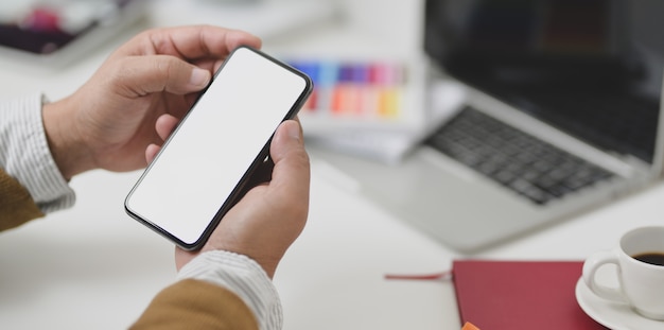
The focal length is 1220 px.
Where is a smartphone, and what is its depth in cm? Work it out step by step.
Location: (217, 146)
Opposite edges: (156, 229), (281, 62)
Span in pixels = sqrt((281 - 156)^2 + (229 - 62)^2) = 209 px
Actual span ≈ 13.8 cm
Distance from the camera = focal length * actual span / span in pixels = 1220 * 13.8 / 209 = 80.6 cm
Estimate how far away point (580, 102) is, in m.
0.933
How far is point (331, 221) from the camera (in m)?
0.910
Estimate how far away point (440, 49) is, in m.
1.065
